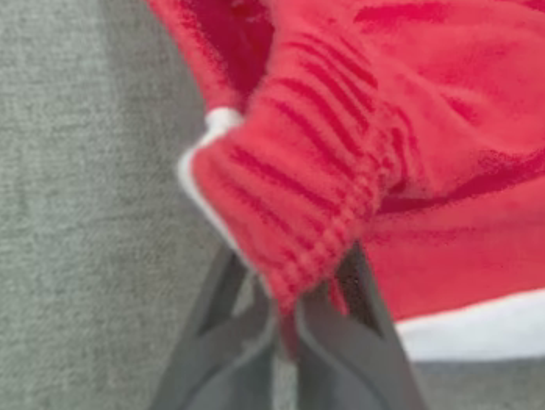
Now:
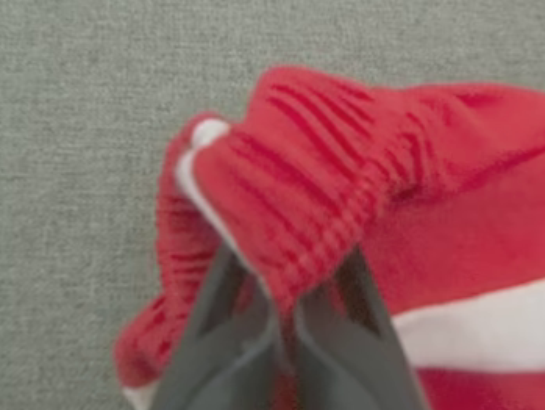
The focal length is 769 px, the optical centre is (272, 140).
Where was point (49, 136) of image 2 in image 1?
out of view
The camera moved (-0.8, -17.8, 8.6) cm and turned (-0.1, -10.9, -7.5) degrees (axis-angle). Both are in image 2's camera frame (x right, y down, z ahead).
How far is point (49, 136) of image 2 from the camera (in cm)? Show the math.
Match in image 1: out of view, so can't triangulate
Depth ≈ 16.0 cm
